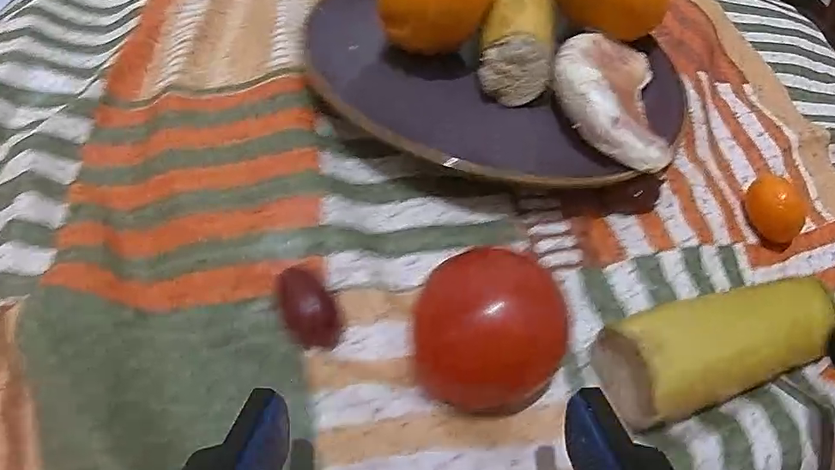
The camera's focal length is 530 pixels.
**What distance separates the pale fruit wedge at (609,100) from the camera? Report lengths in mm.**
About 200 millimeters from the camera.

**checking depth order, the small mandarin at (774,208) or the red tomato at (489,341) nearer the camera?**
That's the red tomato.

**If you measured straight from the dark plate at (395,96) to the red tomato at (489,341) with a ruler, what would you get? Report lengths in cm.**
13 centimeters or so.

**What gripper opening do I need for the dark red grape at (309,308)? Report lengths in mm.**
Approximately 18 millimeters.

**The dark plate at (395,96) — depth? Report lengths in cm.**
The dark plate at (395,96) sits about 23 centimeters away.

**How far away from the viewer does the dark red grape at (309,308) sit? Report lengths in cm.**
Roughly 16 centimeters.

